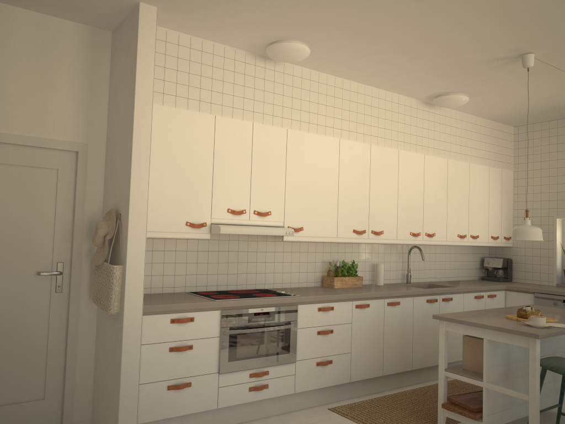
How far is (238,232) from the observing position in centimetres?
371

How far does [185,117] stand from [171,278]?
127 cm

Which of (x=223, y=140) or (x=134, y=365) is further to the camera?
(x=223, y=140)

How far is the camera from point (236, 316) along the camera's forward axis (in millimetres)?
3583

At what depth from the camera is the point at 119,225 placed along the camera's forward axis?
3.22 metres

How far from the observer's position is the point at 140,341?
3133 mm

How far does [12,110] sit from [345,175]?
8.99 feet

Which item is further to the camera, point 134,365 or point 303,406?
point 303,406

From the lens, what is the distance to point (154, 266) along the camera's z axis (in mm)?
3823

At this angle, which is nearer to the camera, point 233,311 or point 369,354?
point 233,311

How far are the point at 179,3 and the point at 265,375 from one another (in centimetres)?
272

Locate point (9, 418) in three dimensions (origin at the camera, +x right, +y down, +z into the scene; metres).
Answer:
(-1.82, 1.40, 3.26)

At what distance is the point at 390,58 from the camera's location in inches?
158

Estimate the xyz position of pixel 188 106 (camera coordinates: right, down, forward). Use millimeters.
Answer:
(-702, -762, 3671)

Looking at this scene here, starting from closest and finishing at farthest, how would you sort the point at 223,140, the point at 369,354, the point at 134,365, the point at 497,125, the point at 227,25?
the point at 134,365 → the point at 227,25 → the point at 223,140 → the point at 369,354 → the point at 497,125

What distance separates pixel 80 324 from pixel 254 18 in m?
2.48

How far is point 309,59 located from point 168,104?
1.29 meters

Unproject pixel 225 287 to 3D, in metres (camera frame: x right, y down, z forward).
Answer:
(-0.49, 0.68, 4.18)

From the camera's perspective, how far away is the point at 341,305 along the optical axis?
4194 millimetres

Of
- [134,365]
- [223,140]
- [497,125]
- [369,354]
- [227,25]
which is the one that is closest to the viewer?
[134,365]

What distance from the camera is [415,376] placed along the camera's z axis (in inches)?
189

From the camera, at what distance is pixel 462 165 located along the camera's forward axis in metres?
5.60

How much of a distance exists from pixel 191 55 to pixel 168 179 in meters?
0.96
